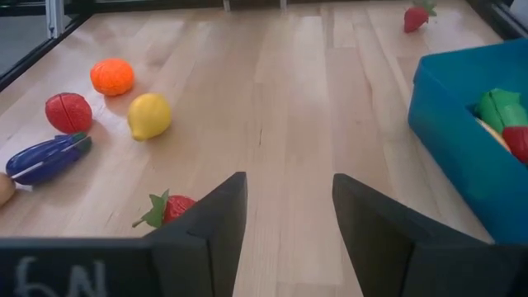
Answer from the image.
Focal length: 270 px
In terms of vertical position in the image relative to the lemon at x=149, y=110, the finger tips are further down.
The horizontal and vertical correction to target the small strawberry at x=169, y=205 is 9 cm left and 6 cm down.
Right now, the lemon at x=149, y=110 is 22 cm from the gripper tips.
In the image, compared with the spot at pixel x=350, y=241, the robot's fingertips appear higher.
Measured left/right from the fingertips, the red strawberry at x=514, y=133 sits 19 cm right.
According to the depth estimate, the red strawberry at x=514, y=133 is 21 cm from the camera.
